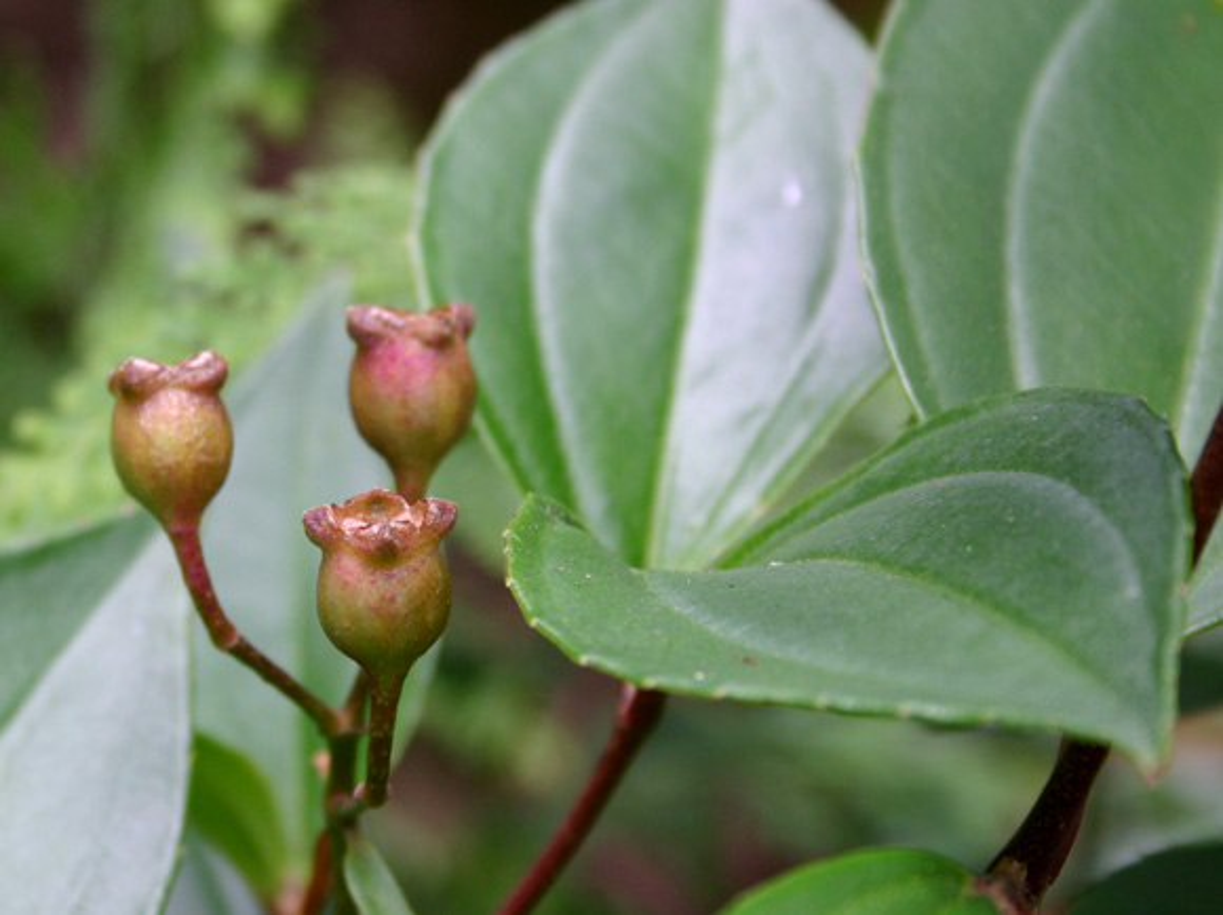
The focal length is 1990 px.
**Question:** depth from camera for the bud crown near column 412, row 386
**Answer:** The scene depth at the bud crown near column 412, row 386 is 0.086 m.

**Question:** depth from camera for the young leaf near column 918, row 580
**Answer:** The scene depth at the young leaf near column 918, row 580 is 0.069 m.

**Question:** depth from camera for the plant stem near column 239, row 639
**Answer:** The scene depth at the plant stem near column 239, row 639 is 0.082 m.

